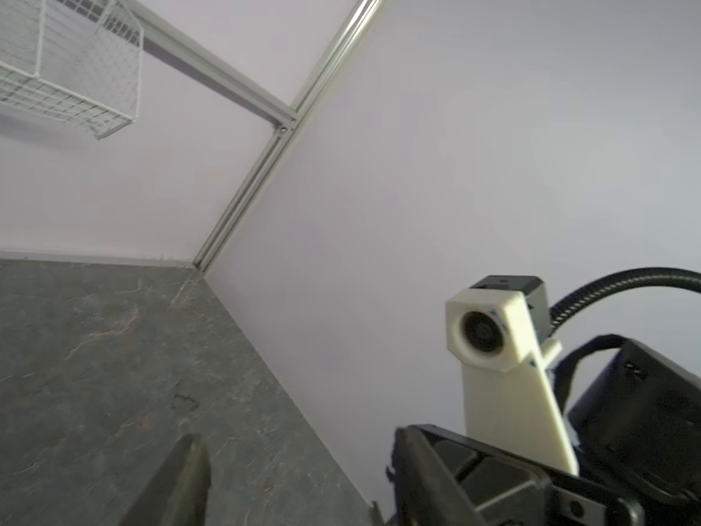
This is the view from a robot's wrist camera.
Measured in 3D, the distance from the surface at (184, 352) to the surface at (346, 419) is 13.1 inches.
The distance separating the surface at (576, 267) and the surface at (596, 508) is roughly 21.6 inches.
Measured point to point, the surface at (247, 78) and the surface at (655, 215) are 26.0 inches apart.
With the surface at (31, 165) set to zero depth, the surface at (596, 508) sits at -12.7 inches.
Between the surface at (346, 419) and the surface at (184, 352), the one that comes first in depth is the surface at (184, 352).
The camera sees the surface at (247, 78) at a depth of 26.1 inches.
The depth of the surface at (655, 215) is 25.1 inches.
